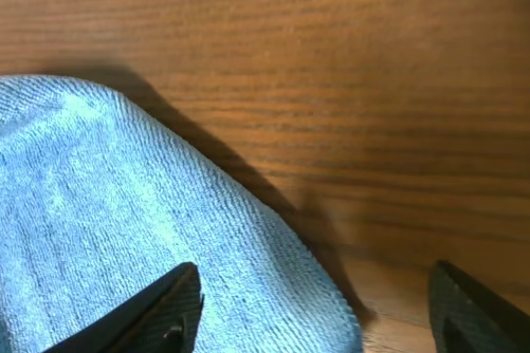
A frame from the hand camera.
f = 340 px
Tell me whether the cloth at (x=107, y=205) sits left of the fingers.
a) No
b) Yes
b
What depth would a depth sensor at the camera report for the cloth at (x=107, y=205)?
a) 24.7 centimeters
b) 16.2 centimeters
b
